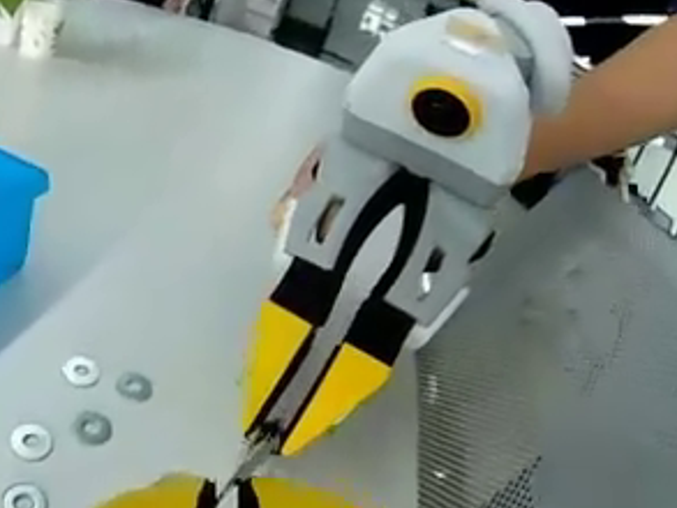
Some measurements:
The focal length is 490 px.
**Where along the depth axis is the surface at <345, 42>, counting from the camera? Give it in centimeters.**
488.6 centimeters

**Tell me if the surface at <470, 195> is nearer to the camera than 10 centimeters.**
no

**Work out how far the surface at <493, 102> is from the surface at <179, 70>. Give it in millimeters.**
679 millimeters

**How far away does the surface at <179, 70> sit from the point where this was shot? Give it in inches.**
28.2 inches

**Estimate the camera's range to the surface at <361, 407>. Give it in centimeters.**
24.6 centimeters

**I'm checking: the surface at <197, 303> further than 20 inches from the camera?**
no

